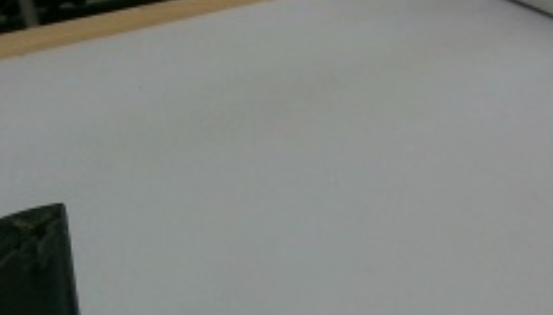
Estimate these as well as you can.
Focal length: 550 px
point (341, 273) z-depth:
9 inches
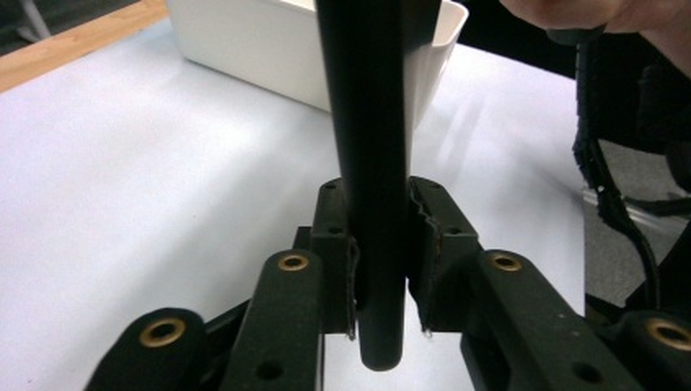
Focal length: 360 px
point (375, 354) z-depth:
4 inches
